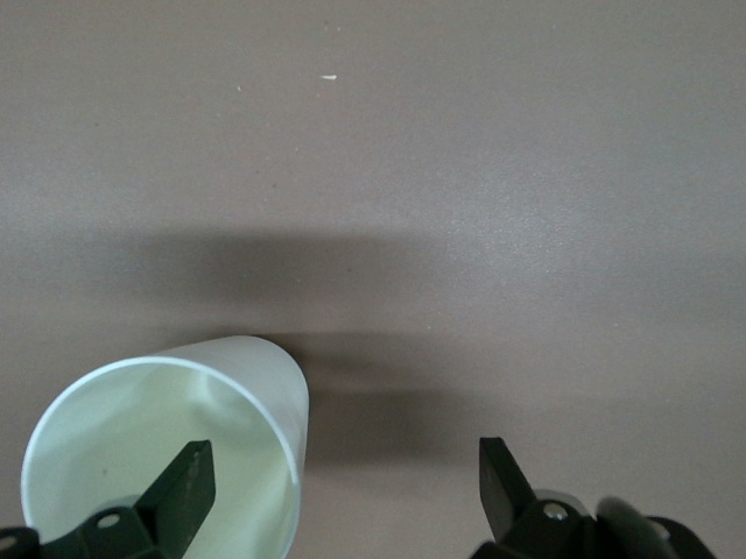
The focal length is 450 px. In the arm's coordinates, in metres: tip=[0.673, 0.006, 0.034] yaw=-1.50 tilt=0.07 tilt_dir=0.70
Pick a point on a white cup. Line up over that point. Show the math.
White cup: at (110, 433)
Where the gripper would land: (353, 412)
Offset right in the image ≈ -0.075 m
Offset up in the image ≈ 0.012 m (measured in the arm's xy plane; from this camera angle, the point appears below the landing spot)
Image right, in the arm's axes = (cos(yaw), sin(yaw)) = (cos(-1.50), sin(-1.50)) = (0.071, -0.997)
Image up, in the arm's axes = (-sin(yaw), cos(yaw)) = (0.997, 0.071)
Move = offset right × image right + offset up × image up = -0.075 × (0.071, -0.997) + 0.012 × (0.997, 0.071) = (0.007, 0.076) m
Target = tip + move = (0.673, 0.006) + (0.007, 0.076) = (0.680, 0.082) m
Length of the move = √(0.007² + 0.076²) = 0.076 m
Lined up already (within 0.02 m)? 0.076 ≥ 0.02, so no
